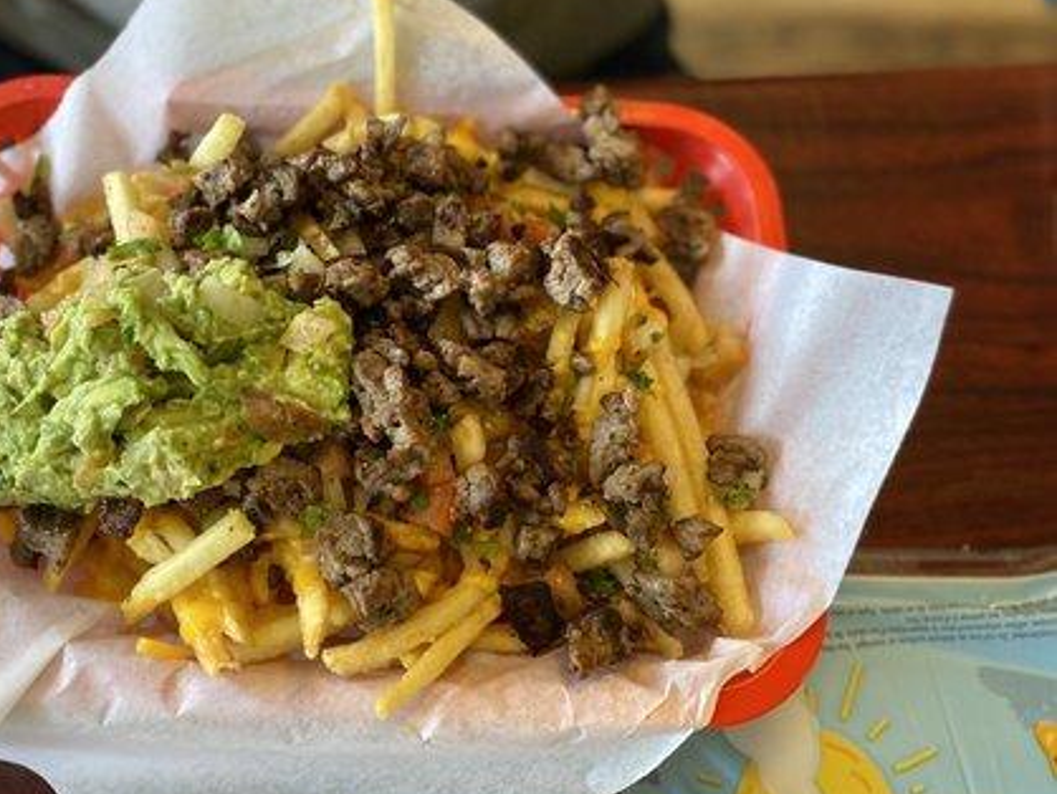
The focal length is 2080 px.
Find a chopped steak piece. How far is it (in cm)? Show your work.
Location: (390, 403)
Endpoints: (357, 355), (426, 451)
Apparent size = √((426 - 357)² + (451 - 355)²) = 118 px
Real size ≈ 3.0 cm
Depth = focal length × real size / apparent size = 2080 × 3.0 / 118 = 52.9 cm
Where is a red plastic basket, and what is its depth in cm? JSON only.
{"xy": [658, 137], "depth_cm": 63.6}
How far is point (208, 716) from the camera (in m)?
0.521
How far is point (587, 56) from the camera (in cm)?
74.2
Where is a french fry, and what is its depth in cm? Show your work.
Location: (704, 499)
Endpoints: (661, 347), (744, 633)
Apparent size = √((744 - 661)² + (633 - 347)²) = 298 px
Real size ≈ 8.0 cm
Depth = focal length × real size / apparent size = 2080 × 8.0 / 298 = 55.8 cm
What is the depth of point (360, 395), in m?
0.535
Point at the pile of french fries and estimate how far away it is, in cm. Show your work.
Location: (461, 603)
Endpoints: (6, 527), (711, 405)
Apparent size = √((711 - 6)² + (527 - 405)²) = 715 px
Real size ≈ 18.9 cm
Depth = focal length × real size / apparent size = 2080 × 18.9 / 715 = 55.0 cm
